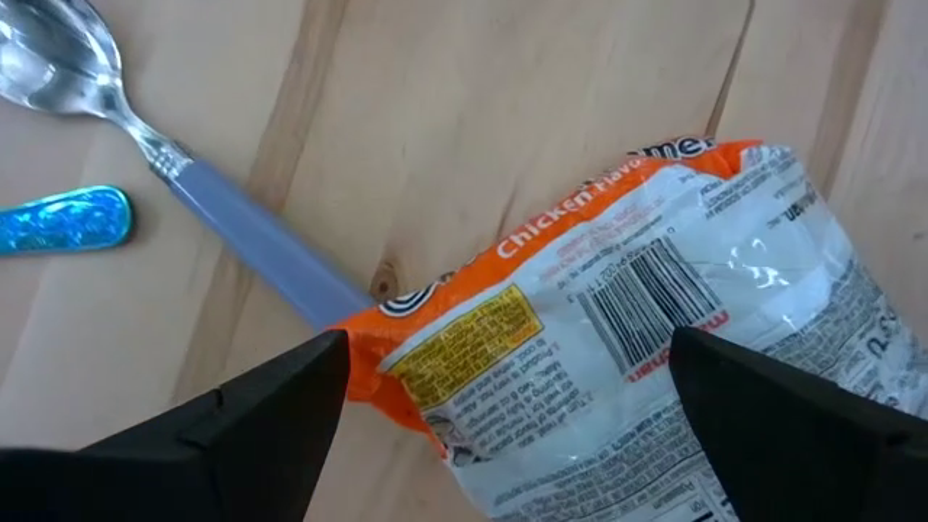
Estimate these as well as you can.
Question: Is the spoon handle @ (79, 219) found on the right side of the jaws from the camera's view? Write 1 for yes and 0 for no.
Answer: 0

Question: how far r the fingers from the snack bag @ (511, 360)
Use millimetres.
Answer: 9 mm

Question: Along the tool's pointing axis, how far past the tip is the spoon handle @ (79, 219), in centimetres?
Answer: 2.9 cm

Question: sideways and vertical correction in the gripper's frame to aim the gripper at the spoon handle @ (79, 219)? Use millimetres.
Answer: left by 118 mm / up by 23 mm

